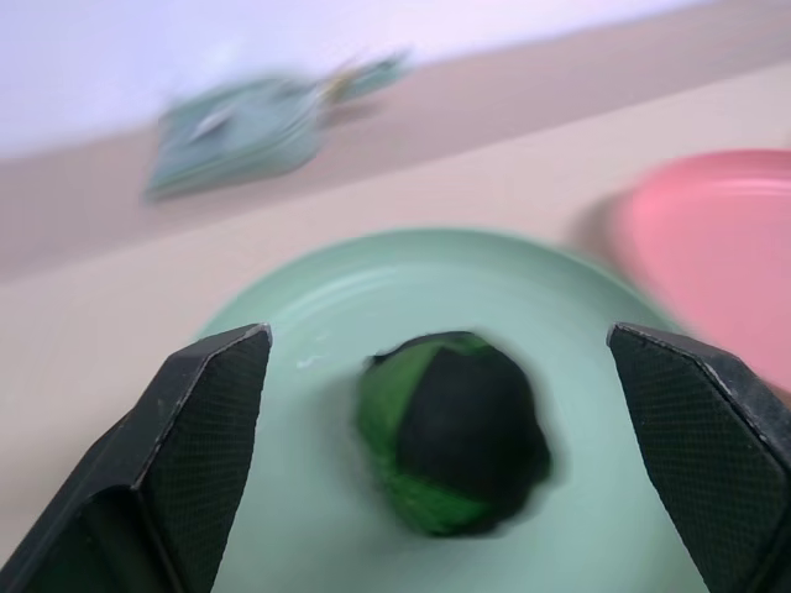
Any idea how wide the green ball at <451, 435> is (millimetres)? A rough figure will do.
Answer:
48 mm.
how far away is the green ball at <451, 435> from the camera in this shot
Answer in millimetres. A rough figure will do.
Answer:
128 mm.
